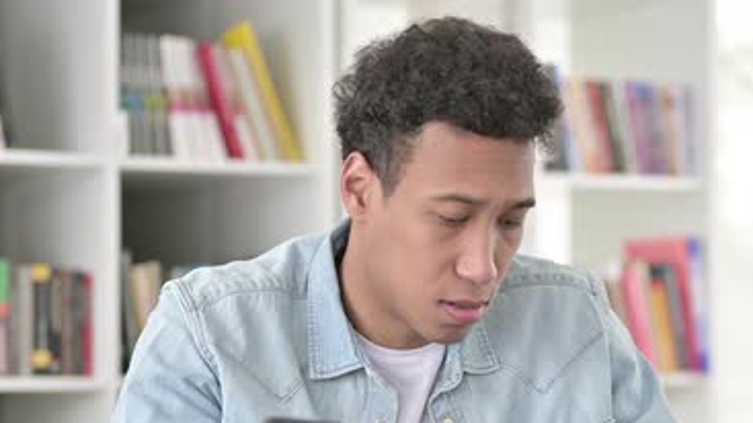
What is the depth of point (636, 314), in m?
3.930
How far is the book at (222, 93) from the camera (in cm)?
352.7
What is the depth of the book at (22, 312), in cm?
337.1
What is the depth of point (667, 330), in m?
3.949
